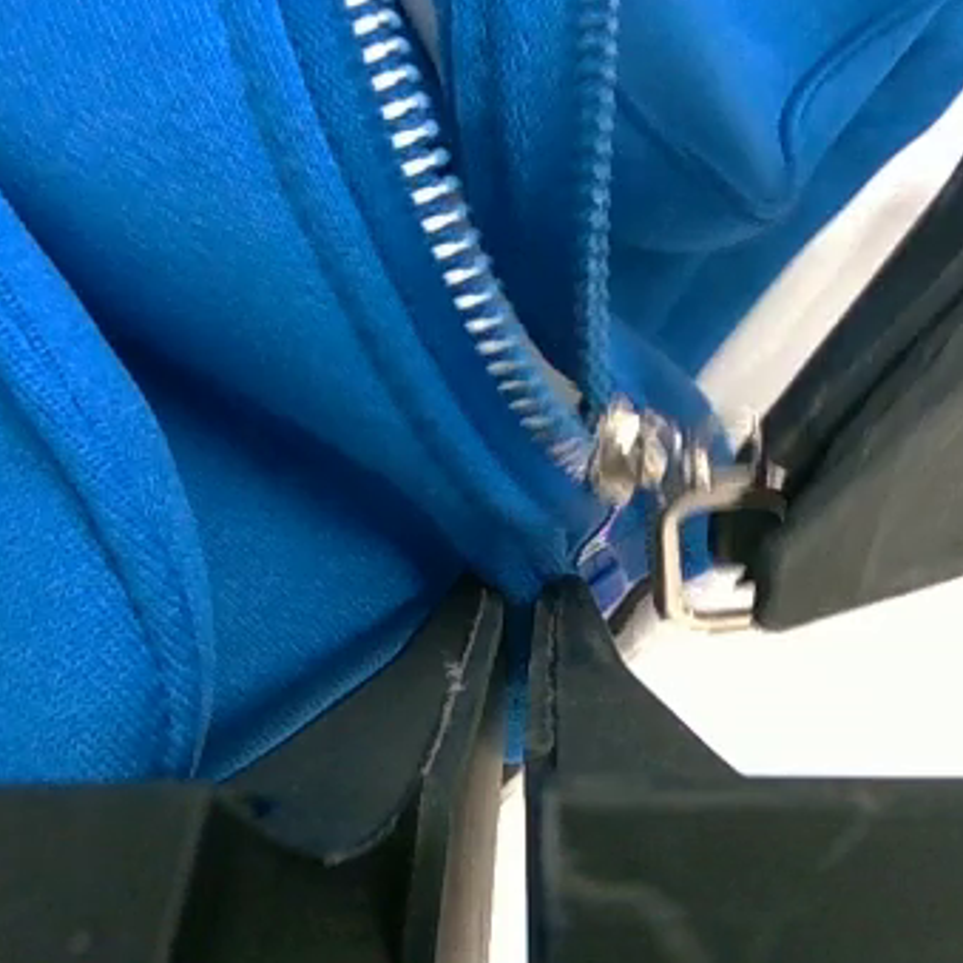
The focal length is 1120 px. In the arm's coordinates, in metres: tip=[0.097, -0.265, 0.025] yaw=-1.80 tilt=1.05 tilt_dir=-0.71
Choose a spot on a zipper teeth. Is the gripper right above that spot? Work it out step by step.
Zipper teeth: at (393, 75)
Where the gripper would land: (371, 574)
Gap right in the image ≈ -0.031 m
Gap up in the image ≈ 0.057 m
Image right, in the arm's axes = (cos(yaw), sin(yaw)) = (cos(-1.80), sin(-1.80)) = (-0.227, -0.974)
Image up, in the arm's axes = (-sin(yaw), cos(yaw)) = (0.974, -0.227)
Move = gap right × image right + gap up × image up = -0.031 × (-0.227, -0.974) + 0.057 × (0.974, -0.227) = (0.063, 0.017) m
Goal = tip + move = (0.097, -0.265) + (0.063, 0.017) = (0.160, -0.248) m
Distance to move = √(0.063² + 0.017²) = 0.065 m
Lined up (within 0.02 m)? 0.065 ≥ 0.02, so no
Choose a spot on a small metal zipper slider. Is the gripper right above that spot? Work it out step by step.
Small metal zipper slider: at (640, 447)
Where the gripper would land: (371, 574)
Gap right in the image ≈ 0.001 m
Gap up in the image ≈ 0.020 m
Image right, in the arm's axes = (cos(yaw), sin(yaw)) = (cos(-1.80), sin(-1.80)) = (-0.227, -0.974)
Image up, in the arm's axes = (-sin(yaw), cos(yaw)) = (0.974, -0.227)
Move = gap right × image right + gap up × image up = 0.001 × (-0.227, -0.974) + 0.020 × (0.974, -0.227) = (0.019, -0.006) m
Goal = tip + move = (0.097, -0.265) + (0.019, -0.006) = (0.116, -0.271) m
Distance to move = √(0.019² + (-0.006)²) = 0.01992 m
Lined up (within 0.02 m)? 0.01992 < 0.02, so yes
